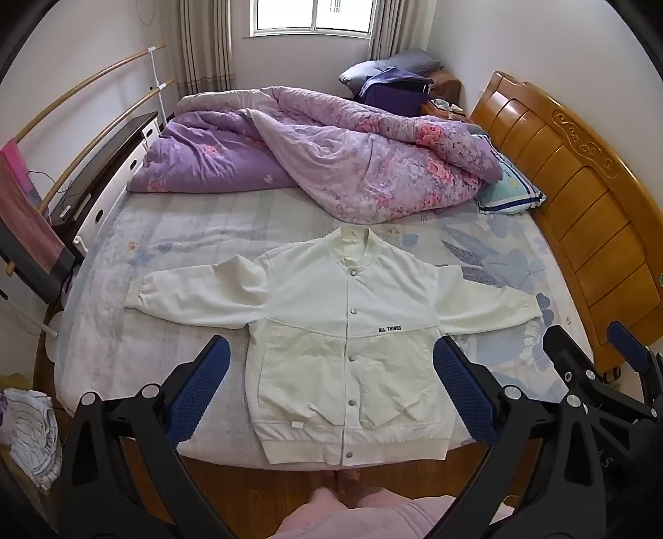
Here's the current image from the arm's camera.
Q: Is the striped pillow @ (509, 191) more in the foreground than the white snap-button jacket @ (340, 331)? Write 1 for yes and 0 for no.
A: 0
